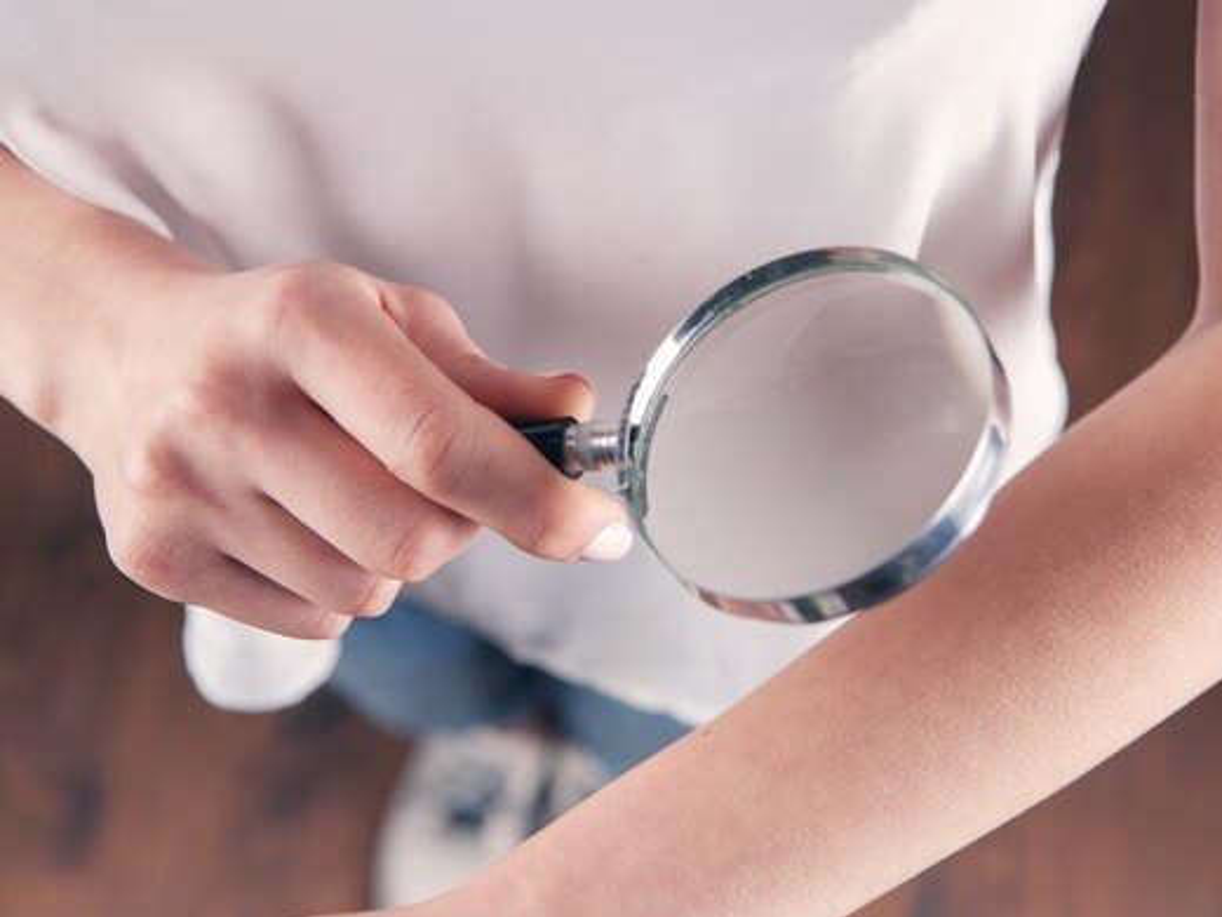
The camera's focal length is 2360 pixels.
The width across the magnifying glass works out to 8 cm.
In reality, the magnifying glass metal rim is 8 cm wide.
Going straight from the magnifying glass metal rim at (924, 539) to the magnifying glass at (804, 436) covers 5 cm.
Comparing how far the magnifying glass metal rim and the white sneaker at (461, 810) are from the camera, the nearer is the magnifying glass metal rim.
